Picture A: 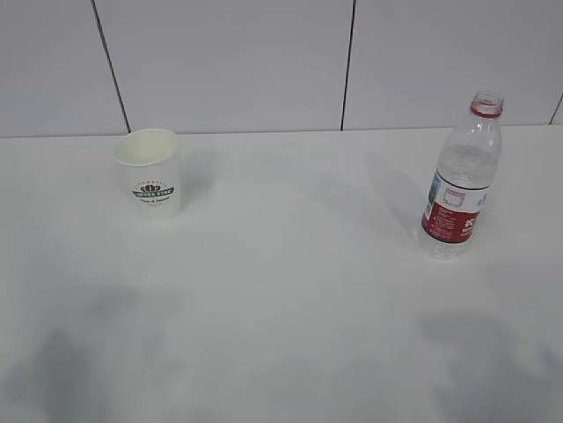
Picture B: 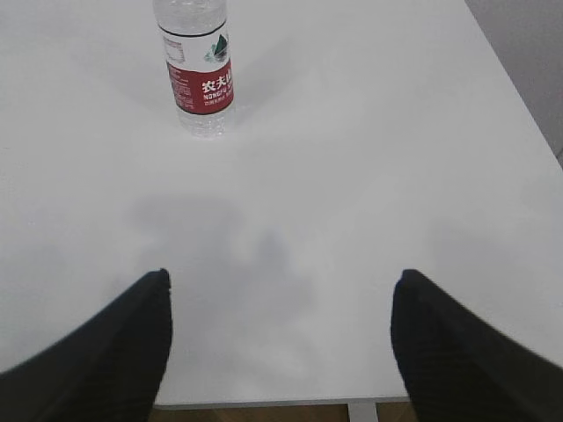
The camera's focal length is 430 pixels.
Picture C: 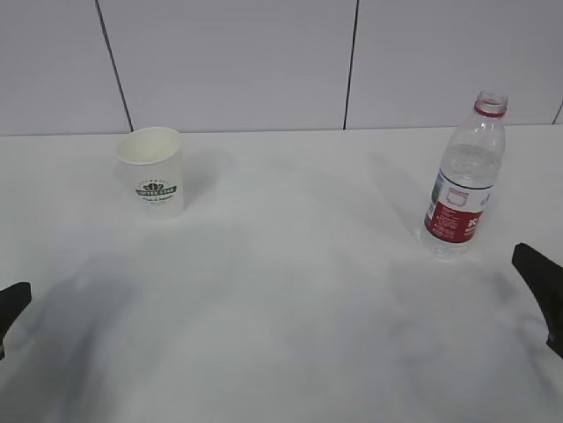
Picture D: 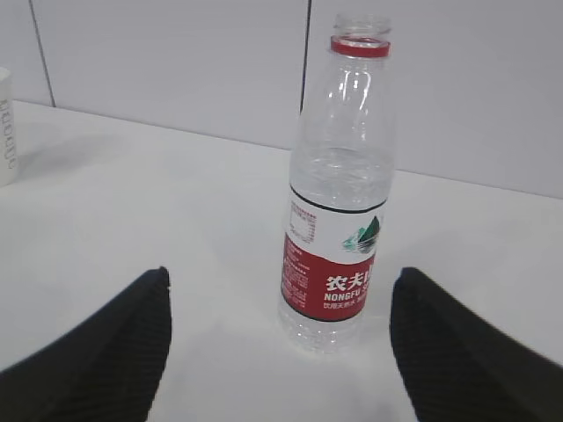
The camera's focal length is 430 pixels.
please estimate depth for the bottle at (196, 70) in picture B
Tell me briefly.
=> It's roughly 40.5 cm from the lens.
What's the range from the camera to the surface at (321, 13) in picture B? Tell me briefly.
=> I'd say 63.3 cm.
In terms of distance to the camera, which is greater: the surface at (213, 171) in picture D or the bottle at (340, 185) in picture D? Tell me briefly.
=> I'd go with the surface at (213, 171) in picture D.
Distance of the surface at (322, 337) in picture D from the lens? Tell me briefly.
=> Roughly 30.2 cm.
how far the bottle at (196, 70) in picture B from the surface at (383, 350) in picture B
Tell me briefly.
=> About 29.2 cm, straight-line.
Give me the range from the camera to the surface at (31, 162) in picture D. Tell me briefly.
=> Approximately 53.4 cm.
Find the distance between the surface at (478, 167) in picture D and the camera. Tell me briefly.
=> Its depth is about 54.6 cm.
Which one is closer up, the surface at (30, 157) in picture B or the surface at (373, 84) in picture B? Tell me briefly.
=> The surface at (30, 157) in picture B is closest.
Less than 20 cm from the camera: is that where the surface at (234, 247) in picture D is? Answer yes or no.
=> No.
